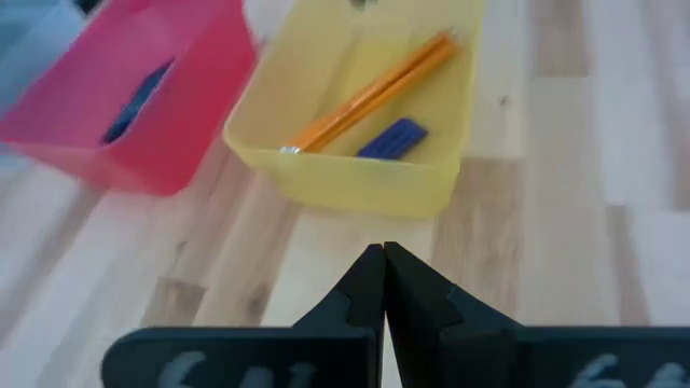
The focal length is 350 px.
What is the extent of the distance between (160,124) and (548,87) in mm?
265

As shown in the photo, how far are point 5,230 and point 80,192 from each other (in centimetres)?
6.6

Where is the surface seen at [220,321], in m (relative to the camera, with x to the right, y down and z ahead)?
(-0.076, 0.074, 0.206)

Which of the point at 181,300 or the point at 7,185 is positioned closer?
the point at 181,300

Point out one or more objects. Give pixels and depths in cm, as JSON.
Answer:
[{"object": "yellow bin", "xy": [367, 119], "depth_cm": 26.2}]

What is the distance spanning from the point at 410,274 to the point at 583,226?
0.514 ft

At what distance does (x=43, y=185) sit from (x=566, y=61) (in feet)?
1.442

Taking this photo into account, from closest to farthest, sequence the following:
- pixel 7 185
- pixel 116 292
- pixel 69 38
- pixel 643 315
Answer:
pixel 643 315
pixel 116 292
pixel 7 185
pixel 69 38

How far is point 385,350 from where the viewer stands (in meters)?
0.180

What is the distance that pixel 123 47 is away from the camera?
319 mm

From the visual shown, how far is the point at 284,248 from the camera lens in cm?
22.2

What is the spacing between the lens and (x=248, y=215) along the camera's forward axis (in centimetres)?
24.1

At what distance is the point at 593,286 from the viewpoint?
173mm

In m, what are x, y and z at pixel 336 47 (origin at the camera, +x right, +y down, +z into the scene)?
(-0.010, -0.126, 0.294)

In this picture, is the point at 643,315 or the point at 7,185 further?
the point at 7,185

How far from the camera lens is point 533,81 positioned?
24.7 centimetres

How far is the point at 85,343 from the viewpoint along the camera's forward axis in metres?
0.218

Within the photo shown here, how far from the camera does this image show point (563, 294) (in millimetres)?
174
